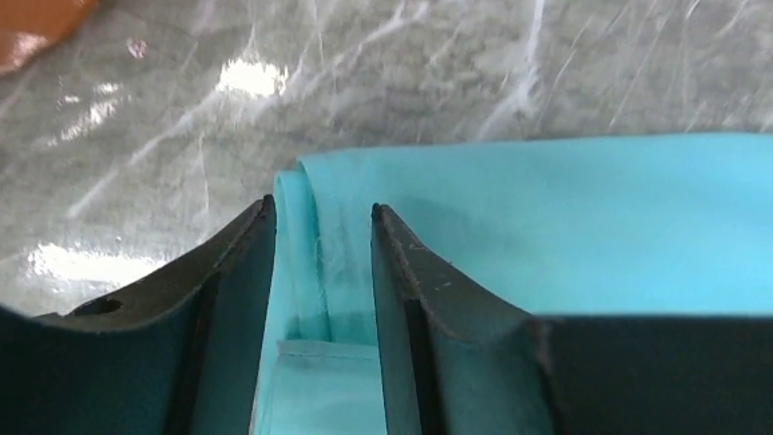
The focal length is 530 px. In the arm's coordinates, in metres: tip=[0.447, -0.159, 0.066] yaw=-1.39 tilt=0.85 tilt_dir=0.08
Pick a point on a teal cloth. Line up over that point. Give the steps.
Teal cloth: pixel (605, 225)
Going straight down, the gripper lands at: (314, 197)
Offset right in the image: about 0.112 m
Offset up in the image: about -0.010 m
Image right, in the arm's axes = (cos(yaw), sin(yaw)) = (cos(-1.39), sin(-1.39)) = (0.180, -0.984)
Image up, in the arm's axes = (-sin(yaw), cos(yaw)) = (0.984, 0.180)
Move = offset right * image right + offset up * image up = 0.112 * (0.180, -0.984) + (-0.010) * (0.984, 0.180) = (0.010, -0.112) m
Target = tip + move = (0.447, -0.159) + (0.010, -0.112) = (0.457, -0.271) m
Length of the move = sqrt(0.010^2 + (-0.112)^2) = 0.112 m
Lined up before the move (within 0.02 m)? 0.112 >= 0.02, so no
